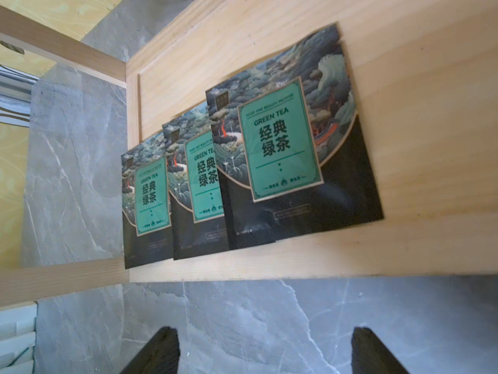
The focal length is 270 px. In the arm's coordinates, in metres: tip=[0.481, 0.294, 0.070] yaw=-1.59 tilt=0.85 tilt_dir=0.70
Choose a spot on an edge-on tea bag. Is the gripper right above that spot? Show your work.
Edge-on tea bag: at (298, 185)
Where the gripper would land: (329, 304)
Offset right in the picture ≈ -0.003 m
Offset up in the picture ≈ 0.057 m
Picture right, in the arm's axes = (cos(yaw), sin(yaw)) = (cos(-1.59), sin(-1.59)) = (-0.019, -1.000)
Picture up, in the arm's axes = (-sin(yaw), cos(yaw)) = (1.000, -0.019)
Move = offset right × picture right + offset up × picture up = -0.003 × (-0.019, -1.000) + 0.057 × (1.000, -0.019) = (0.057, 0.002) m
Goal = tip + move = (0.481, 0.294) + (0.057, 0.002) = (0.538, 0.296) m
Length of the move = √(0.057² + 0.002²) = 0.057 m
Lined up (within 0.02 m)? 0.057 ≥ 0.02, so no
